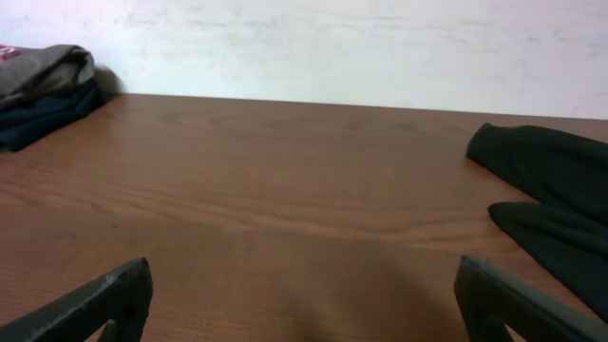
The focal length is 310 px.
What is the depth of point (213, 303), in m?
0.26
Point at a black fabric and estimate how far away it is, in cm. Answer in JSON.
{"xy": [549, 161], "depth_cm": 39.4}
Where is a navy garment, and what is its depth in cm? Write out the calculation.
Pixel: (30, 120)
Endpoints: (42, 97), (54, 129)
Span in the image = sqrt((54 - 42)**2 + (129 - 97)**2) = 34 px
Actual span ~ 5.3 cm
Distance = focal length * actual span / span in the image = 310 * 5.3 / 34 = 48.3 cm
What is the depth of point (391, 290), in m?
0.27
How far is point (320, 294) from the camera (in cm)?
26.2
